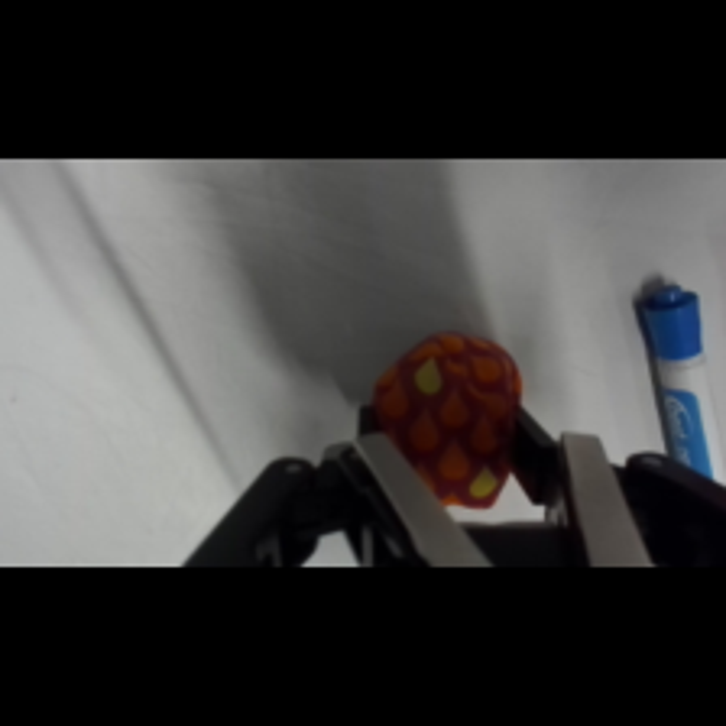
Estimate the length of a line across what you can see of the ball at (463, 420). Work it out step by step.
True span ≈ 4.7 cm
Endpoints: (375, 408), (513, 427)
Apparent span = √((513 − 375)² + (427 − 408)²) = 139 px
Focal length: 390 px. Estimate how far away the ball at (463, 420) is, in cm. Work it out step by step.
Depth = focal length × true span ÷ apparent span = 390 × 4.7 ÷ 139 = 13.2 cm
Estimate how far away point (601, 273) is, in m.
0.162
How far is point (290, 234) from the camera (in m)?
0.158
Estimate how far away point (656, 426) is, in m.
0.185
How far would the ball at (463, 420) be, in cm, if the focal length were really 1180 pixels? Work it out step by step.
Depth = focal length × true span ÷ apparent span = 1180 × 4.7 ÷ 139 = 39.9 cm
